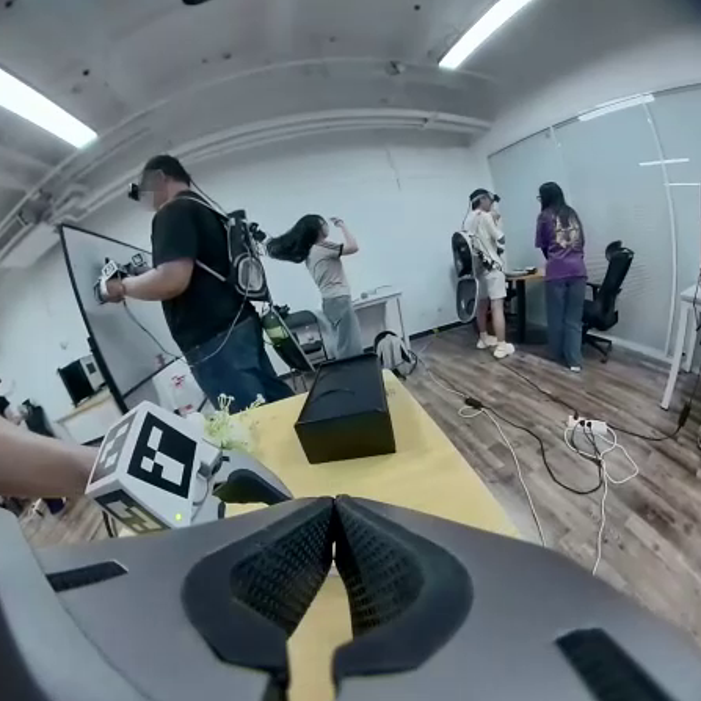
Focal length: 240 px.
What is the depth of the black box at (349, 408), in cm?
37.5
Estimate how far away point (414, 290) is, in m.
3.31
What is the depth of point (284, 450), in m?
0.44
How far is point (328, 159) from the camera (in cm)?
248.6
